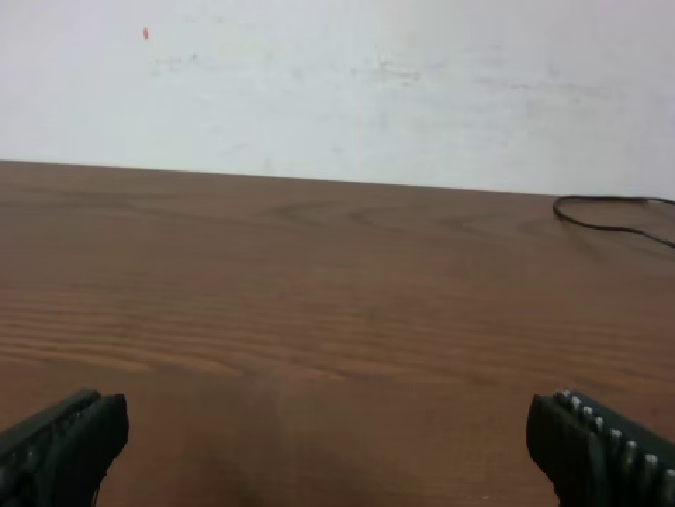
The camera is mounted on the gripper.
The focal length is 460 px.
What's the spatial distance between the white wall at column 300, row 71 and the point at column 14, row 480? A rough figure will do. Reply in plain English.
55 centimeters
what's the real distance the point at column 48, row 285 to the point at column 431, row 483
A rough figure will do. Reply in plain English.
Looks like 34 centimeters.
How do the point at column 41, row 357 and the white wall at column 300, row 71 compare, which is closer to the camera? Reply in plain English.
It looks like the point at column 41, row 357 is nearer.
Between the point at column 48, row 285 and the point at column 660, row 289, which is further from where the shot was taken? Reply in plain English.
It would be the point at column 660, row 289.
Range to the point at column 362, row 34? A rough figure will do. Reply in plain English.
Around 53 centimeters.
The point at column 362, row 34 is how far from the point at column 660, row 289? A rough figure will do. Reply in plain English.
My estimate is 42 centimeters.
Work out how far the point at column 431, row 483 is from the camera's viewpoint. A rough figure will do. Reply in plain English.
Roughly 26 centimeters.
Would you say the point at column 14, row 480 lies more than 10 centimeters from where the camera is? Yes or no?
no
